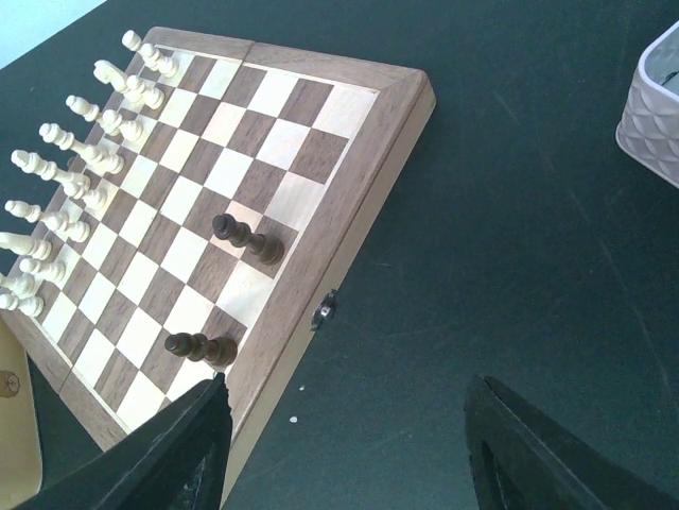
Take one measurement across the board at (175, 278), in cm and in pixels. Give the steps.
Physical size: about 28.6 cm
Edges: (92, 435), (297, 50)
Size in the image = sqrt((297 - 92)^2 + (435 - 50)^2) = 436 px
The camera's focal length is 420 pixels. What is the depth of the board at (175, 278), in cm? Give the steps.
Distance = focal length * physical size / size in the image = 420 * 28.6 / 436 = 27.6 cm
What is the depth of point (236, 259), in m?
0.25
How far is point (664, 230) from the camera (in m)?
0.18
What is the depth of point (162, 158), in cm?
31.2
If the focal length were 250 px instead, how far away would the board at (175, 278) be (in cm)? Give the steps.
Distance = focal length * physical size / size in the image = 250 * 28.6 / 436 = 16.4 cm
